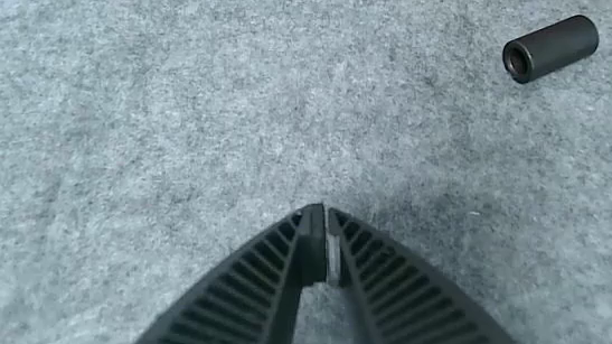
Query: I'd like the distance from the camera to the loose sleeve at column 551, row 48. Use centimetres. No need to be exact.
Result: 20
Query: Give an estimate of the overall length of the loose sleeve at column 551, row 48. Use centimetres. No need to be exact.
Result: 4
